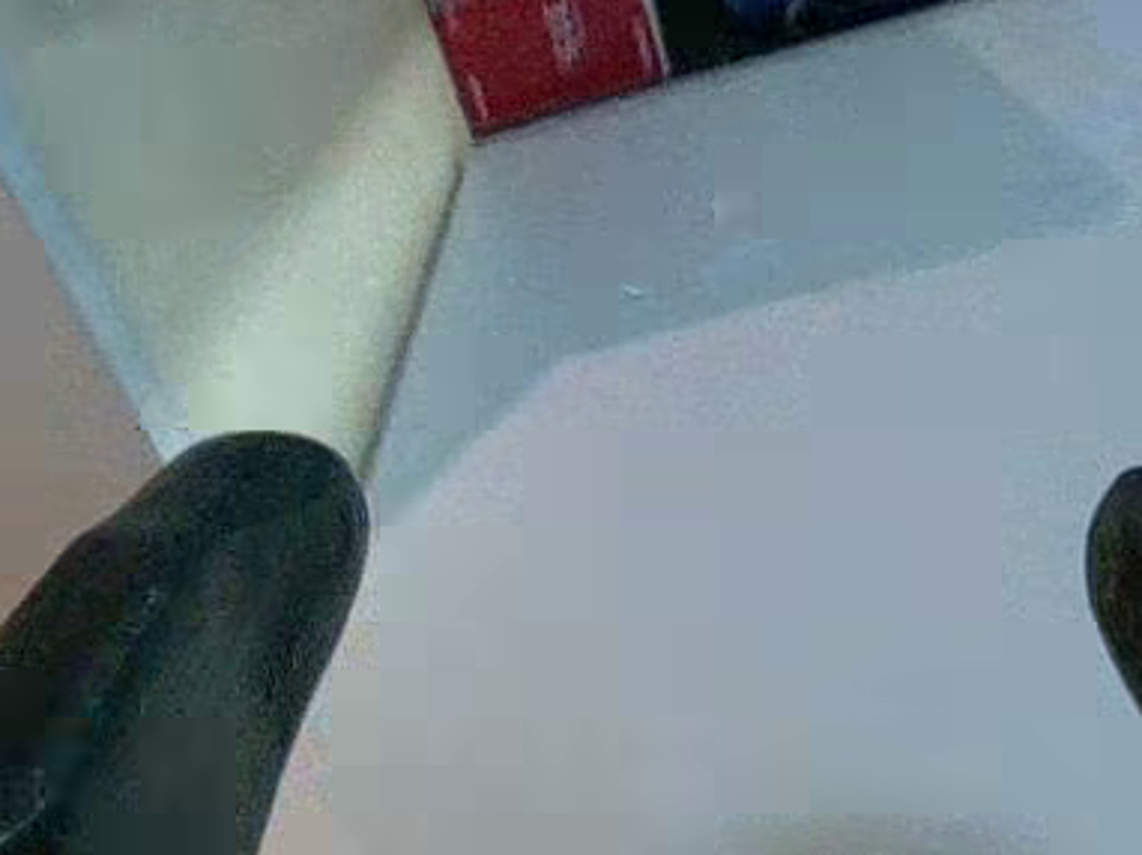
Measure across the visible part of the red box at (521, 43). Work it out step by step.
Real size ≈ 13.1 cm
Edge pixels: (451, 65), (651, 5)
Size in pixels = √((651 - 451)² + (65 - 5)²) = 209 px
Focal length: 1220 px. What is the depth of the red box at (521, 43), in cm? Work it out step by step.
Depth = focal length × real size / size in pixels = 1220 × 13.1 / 209 = 76.5 cm
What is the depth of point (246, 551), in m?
0.080
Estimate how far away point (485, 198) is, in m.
0.625
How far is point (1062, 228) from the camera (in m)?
0.419
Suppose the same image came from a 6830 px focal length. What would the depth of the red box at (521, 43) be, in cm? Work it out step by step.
Depth = focal length × real size / size in pixels = 6830 × 13.1 / 209 = 428.1 cm
